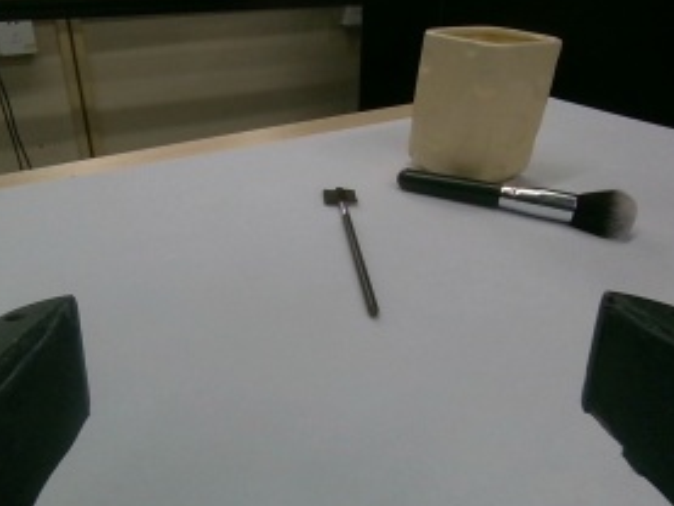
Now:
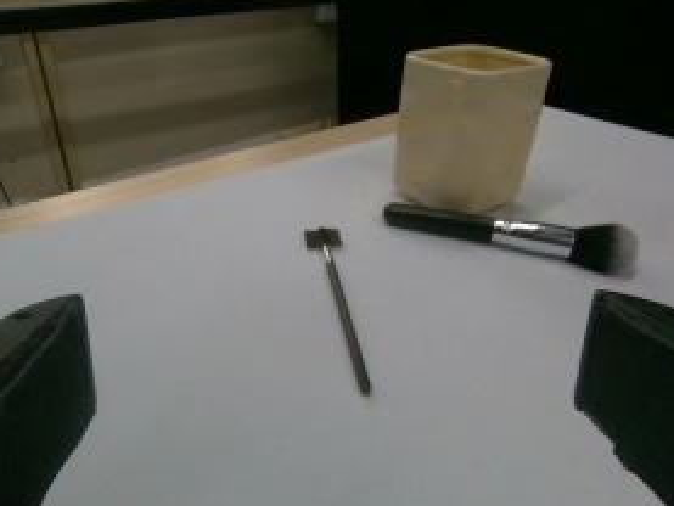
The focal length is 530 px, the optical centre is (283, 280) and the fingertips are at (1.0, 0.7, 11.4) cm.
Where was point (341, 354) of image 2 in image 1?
[353, 292]
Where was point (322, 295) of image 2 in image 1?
[337, 245]
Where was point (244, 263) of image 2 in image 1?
[265, 215]
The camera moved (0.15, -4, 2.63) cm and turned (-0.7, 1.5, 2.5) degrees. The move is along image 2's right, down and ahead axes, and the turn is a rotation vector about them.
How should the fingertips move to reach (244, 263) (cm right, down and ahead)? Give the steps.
Same point in image 1: (265, 215)
Lens distortion: small
With the camera's turn undone = (265, 215) rotated by (0.7, -1.5, -2.5) degrees = (248, 209)
Shift in y = 209 - 263 = -54 px
Pixels from centre = 209 - 280 = -71 px
Depth = (focal length * move down - pixels from centre * move ahead) / shift = (530 * (-4) - (-71) * 2.63) / (-54) = (-2120 - (-186.73)) / (-54) = -1933.27 / (-54) = 35.8 cm
Right of the camera = (x - centre x) * depth / focal length = (244 - 283) * 35.8 / 530 = -2.6 cm
Down from the camera = (y - centre y) * depth / focal length = (263 - 280) * 35.8 / 530 = -1.1 cm
Offset = (right, down, depth) - fingertips = (-2.6, -1.1, 35.8) - (1.0, 0.7, 11.4) = (-3.6, -1.8, 24.4) cm
Between the fingers? no
